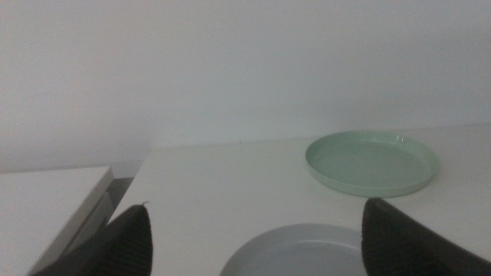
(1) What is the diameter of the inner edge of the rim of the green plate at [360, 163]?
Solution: about 18.1 cm
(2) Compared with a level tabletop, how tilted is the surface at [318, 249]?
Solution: about 15°
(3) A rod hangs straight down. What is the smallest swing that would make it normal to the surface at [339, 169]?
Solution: about 0°
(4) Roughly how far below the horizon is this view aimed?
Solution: about 23°
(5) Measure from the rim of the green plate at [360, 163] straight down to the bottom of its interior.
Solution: about 1.5 cm
